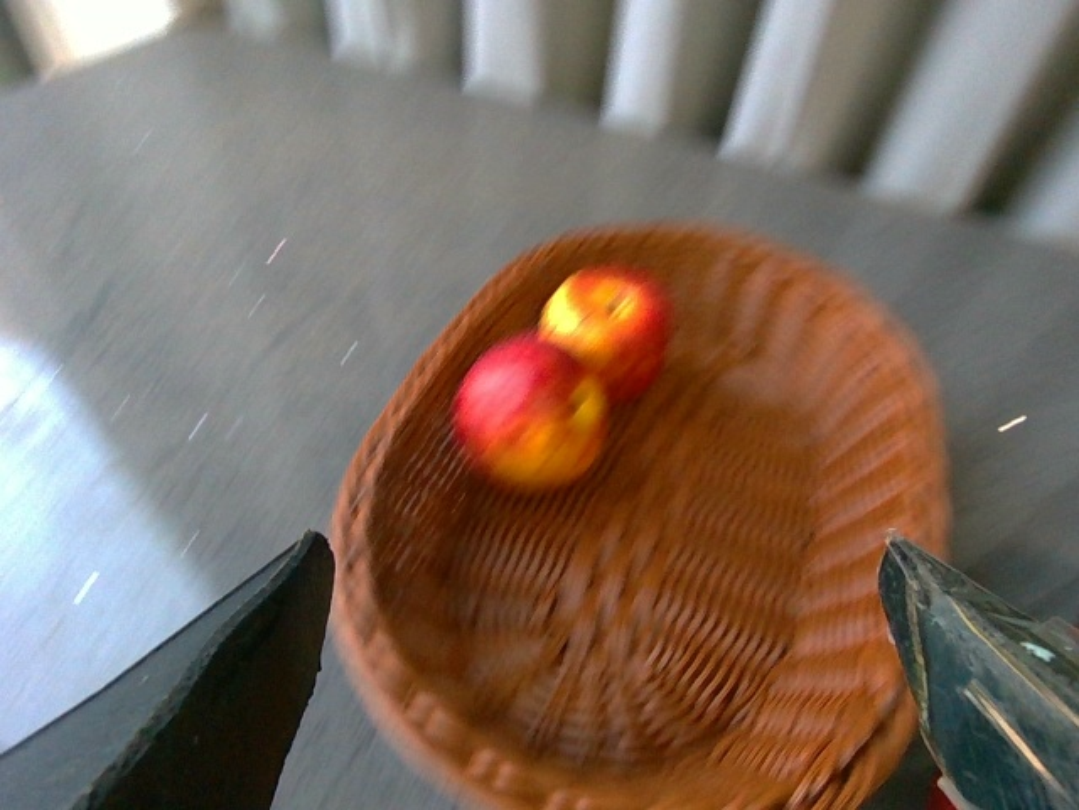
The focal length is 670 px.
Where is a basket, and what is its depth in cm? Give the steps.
Location: (653, 633)
Endpoints: (332, 517), (946, 517)
Size in pixels = 946 − 332 = 614 px
Actual size ≈ 24.4 cm
Depth = focal length × actual size / size in pixels = 670 × 24.4 / 614 = 26.6 cm
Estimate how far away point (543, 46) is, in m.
0.642
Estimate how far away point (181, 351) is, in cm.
42.0
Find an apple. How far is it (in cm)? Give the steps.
Location: (530, 405)
Endpoints: (470, 367), (588, 466)
Size in pixels = √((588 − 470)² + (466 − 367)²) = 154 px
Actual size ≈ 6.9 cm
Depth = focal length × actual size / size in pixels = 670 × 6.9 / 154 = 30.0 cm
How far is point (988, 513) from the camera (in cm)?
35.9
